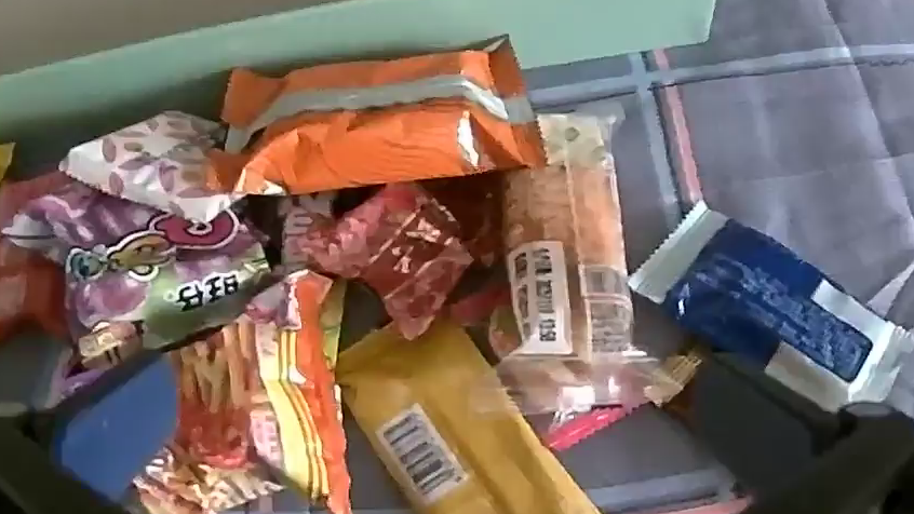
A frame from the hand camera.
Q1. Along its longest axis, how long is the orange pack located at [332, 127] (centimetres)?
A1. about 11.1 cm

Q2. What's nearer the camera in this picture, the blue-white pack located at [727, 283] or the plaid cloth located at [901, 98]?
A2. the blue-white pack

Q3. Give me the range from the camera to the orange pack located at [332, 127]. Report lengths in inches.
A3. about 10.8 in

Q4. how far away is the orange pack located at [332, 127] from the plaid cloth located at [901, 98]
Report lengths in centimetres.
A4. about 24.1 cm

